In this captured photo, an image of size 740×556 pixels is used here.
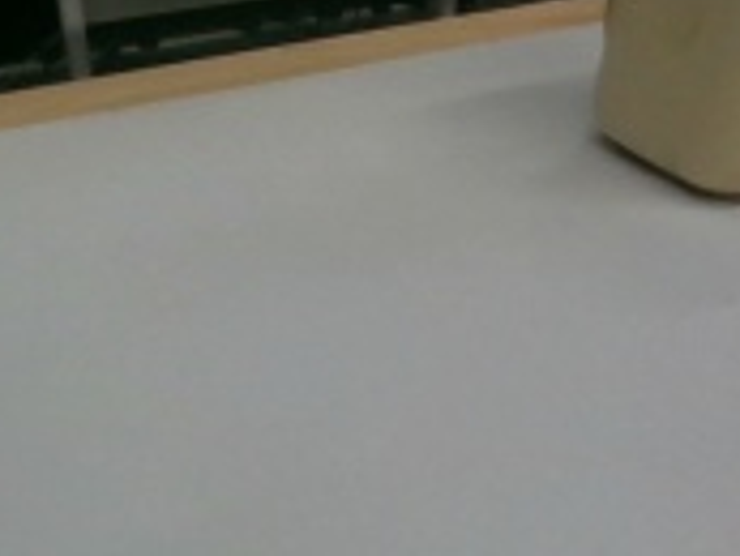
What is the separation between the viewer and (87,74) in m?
1.702

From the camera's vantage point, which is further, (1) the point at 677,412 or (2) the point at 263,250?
(2) the point at 263,250

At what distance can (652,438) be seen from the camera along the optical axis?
247mm

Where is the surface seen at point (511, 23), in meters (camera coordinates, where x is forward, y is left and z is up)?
(0.585, -0.084, 0.154)

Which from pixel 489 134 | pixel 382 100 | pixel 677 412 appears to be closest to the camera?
pixel 677 412

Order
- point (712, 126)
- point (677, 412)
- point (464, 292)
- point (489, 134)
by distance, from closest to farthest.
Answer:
point (677, 412) < point (464, 292) < point (712, 126) < point (489, 134)

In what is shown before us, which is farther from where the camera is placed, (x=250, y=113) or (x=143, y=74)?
(x=143, y=74)

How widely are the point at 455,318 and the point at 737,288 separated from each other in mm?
92

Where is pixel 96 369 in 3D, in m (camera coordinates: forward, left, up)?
(0.264, 0.080, -0.027)

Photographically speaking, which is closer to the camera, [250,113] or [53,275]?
[53,275]

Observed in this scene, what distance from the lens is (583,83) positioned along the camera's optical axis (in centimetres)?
44.9

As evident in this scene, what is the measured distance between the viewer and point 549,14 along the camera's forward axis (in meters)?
0.594

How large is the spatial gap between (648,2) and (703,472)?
0.181m

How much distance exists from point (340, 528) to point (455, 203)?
163 millimetres

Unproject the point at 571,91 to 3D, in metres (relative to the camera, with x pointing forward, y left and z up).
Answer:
(0.442, -0.091, 0.085)

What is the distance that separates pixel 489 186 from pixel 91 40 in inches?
60.23

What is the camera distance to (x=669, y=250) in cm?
32.6

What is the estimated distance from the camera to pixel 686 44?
13.28 inches

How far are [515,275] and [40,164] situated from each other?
199mm

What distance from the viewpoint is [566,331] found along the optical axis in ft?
0.937

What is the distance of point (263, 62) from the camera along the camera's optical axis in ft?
1.699

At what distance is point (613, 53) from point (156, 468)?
239 millimetres

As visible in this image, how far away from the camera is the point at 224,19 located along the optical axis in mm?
1808
